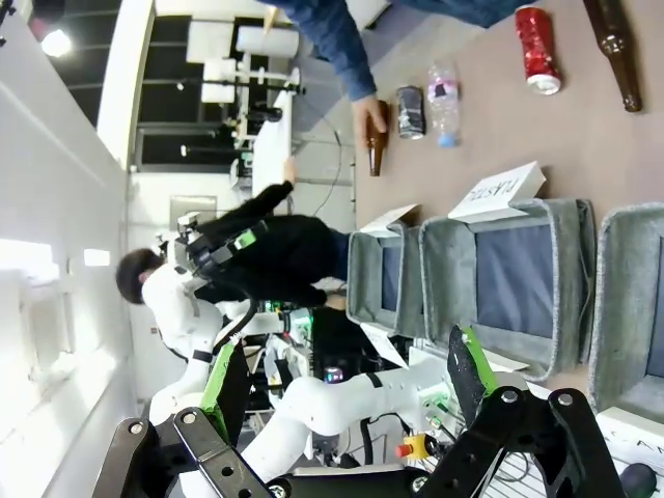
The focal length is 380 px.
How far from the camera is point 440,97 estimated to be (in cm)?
60.4

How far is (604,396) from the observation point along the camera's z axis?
11.31 inches

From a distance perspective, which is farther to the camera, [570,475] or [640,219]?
[640,219]

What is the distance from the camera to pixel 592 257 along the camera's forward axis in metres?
0.356

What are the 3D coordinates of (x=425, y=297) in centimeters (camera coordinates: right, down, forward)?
(15.4, 5.7, 56.4)

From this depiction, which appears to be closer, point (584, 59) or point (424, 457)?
point (584, 59)

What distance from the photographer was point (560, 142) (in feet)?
1.318

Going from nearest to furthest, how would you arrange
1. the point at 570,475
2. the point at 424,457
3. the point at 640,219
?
the point at 570,475, the point at 640,219, the point at 424,457

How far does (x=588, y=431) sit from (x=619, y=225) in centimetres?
27.9

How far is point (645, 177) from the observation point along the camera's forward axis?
28.3 centimetres

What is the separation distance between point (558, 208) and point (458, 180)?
0.279 meters

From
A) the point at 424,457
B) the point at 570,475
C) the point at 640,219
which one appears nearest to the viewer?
the point at 570,475

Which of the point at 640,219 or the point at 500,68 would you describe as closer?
the point at 640,219

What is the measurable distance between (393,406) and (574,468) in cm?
78.0

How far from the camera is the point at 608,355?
290 mm

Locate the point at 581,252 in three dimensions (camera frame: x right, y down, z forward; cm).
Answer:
(28.3, -0.8, 35.2)

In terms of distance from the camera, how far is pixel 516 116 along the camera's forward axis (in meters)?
0.476

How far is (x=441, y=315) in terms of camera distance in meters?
0.575

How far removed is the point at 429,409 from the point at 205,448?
82.9 cm

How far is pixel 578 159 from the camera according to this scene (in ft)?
1.234

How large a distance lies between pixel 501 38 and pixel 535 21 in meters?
0.126

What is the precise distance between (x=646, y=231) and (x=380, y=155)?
63.7 cm

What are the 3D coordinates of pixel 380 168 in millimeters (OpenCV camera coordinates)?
(130, -215, 870)
